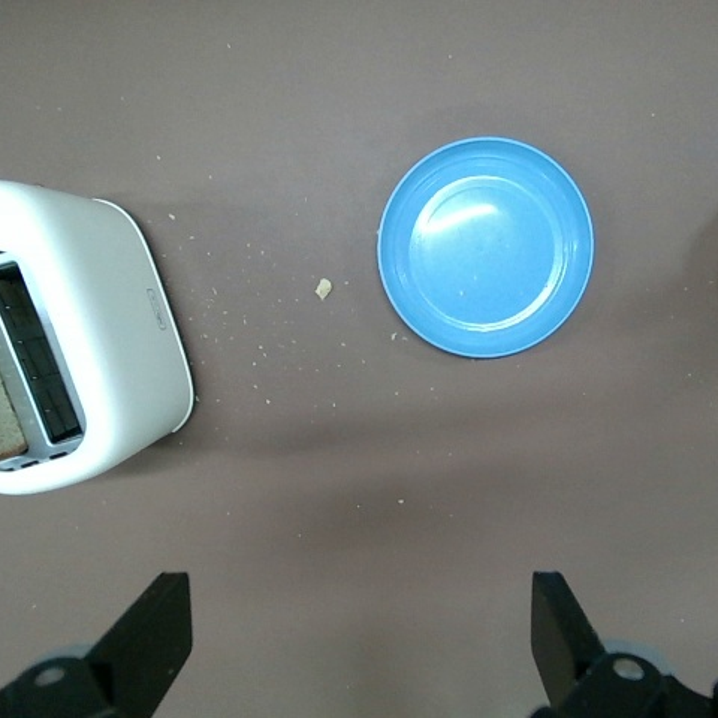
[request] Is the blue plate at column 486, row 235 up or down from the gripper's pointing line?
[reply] up
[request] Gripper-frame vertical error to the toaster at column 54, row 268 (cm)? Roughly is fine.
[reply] up 11 centimetres
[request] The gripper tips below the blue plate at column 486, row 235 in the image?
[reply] yes
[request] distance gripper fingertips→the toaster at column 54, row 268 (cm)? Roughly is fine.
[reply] 35 centimetres
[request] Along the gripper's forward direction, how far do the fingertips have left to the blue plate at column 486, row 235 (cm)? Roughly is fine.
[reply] 39 centimetres
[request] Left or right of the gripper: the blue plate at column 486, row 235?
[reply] right
